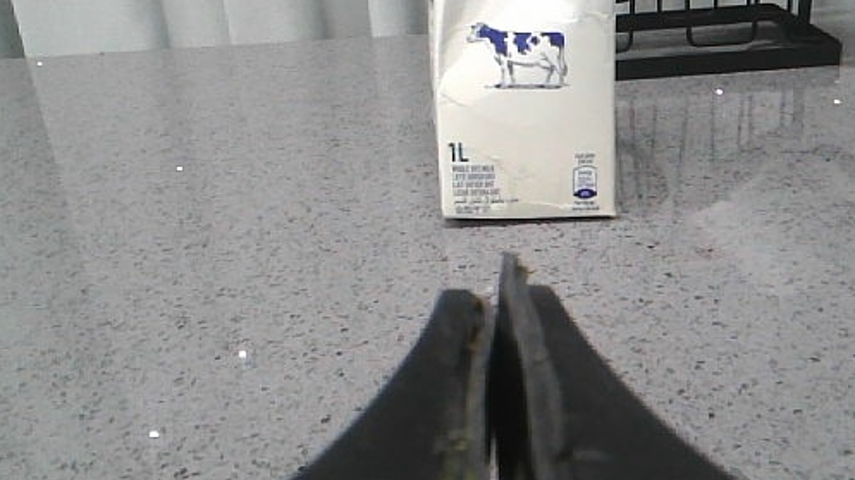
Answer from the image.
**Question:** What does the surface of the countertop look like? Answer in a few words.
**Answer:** Grey with dark speckles

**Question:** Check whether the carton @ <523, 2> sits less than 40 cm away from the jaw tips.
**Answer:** Yes

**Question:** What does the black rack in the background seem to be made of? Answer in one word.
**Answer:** Metal

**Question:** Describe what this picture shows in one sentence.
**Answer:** A white milk carton stands on a shiny speckled grey surface in front of a dark gripper, with part of a black rack behind it.

